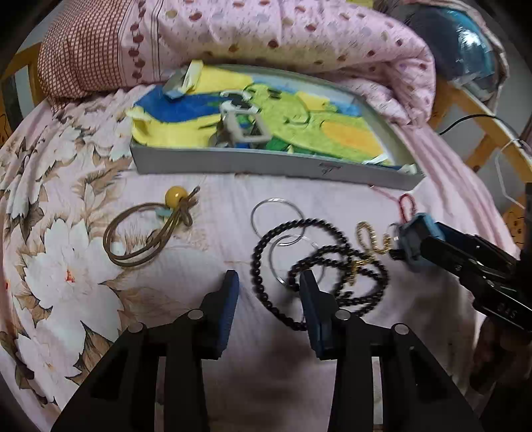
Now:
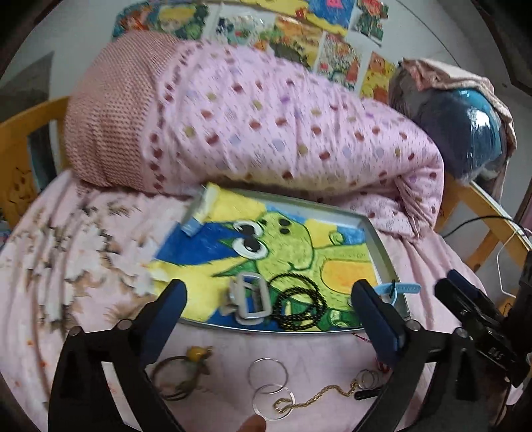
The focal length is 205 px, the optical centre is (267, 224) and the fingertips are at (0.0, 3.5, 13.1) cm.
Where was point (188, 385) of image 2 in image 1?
[161, 235]
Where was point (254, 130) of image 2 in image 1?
[238, 8]
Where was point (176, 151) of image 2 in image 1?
[157, 31]
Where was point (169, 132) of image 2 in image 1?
[150, 17]
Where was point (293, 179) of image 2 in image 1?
[279, 47]
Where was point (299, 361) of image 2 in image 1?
[315, 203]
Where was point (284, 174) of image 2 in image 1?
[270, 43]
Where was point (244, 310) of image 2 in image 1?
[238, 135]
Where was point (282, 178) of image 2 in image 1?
[268, 47]
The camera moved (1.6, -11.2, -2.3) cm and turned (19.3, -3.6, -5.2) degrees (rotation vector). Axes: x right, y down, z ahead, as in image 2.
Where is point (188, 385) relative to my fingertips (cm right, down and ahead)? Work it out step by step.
Match in image 1: (161, 235)
Lens distortion: too large to triangulate
Depth: about 14.5 cm
Right of the camera: about -7.8 cm
Down from the camera: about 16.1 cm
From the fingertips = (right, down, depth) - fingertips = (-7.8, 16.1, 14.5) - (0.0, 3.5, 13.1) = (-7.8, 12.6, 1.4) cm
Between the fingers? no
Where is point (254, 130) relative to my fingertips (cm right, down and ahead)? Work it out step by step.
Match in image 1: (238, 8)
Lens distortion: too large to triangulate
Depth: about 30.3 cm
Right of the camera: about -2.0 cm
Down from the camera: about -15.0 cm
From the fingertips = (right, down, depth) - fingertips = (-2.0, -15.0, 30.3) - (0.0, 3.5, 13.1) = (-2.0, -18.5, 17.2) cm
Between the fingers? no
